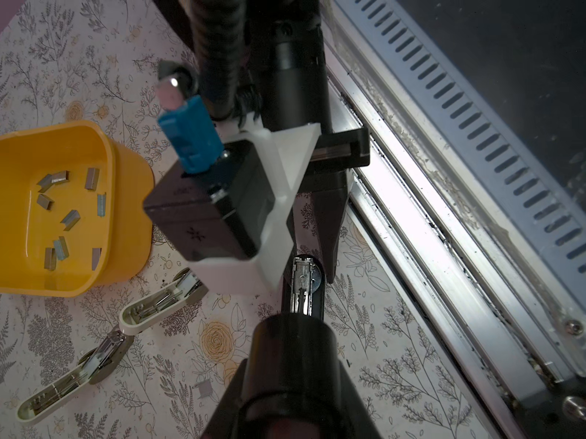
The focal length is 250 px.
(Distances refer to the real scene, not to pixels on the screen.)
Query: How distant is point 86,215 from point 287,194? A rough figure will do. Answer in a sentence.
Result: The segment joining point 287,194 and point 86,215 has a length of 35 cm.
Query: How distant is point 534,218 from point 159,167? A rough figure will do. Answer in a sentence.
Result: The segment joining point 159,167 and point 534,218 has a length of 37 cm.
Query: How distant is point 113,422 from point 159,245? A rough figure will do. Answer in a sentence.
Result: The segment joining point 159,245 and point 113,422 has a length of 20 cm.
Query: Point 113,422 or point 534,218: which one is farther away from the camera? Answer in a sentence.
Result: Checking point 113,422 against point 534,218, the farther from the camera turns out to be point 113,422.
Query: Now determine: point 287,194 or point 86,215, which is farther from the camera? Answer in a sentence.
Result: Between point 287,194 and point 86,215, the more distant from the lens is point 86,215.
Query: Compute the depth of point 159,245 in camera coordinates. A rough figure will do. Tell me briefly.
Result: Point 159,245 has a depth from the camera of 29 cm.
Query: I'd like the distance from the camera to point 49,137. A rough figure will do. Answer in a sentence.
Result: From the viewpoint of this photo, point 49,137 is 27 cm away.
Query: what depth is point 159,167 at
A rough figure will do. Answer in a sentence.
Result: The distance from the camera to point 159,167 comes out to 30 cm.
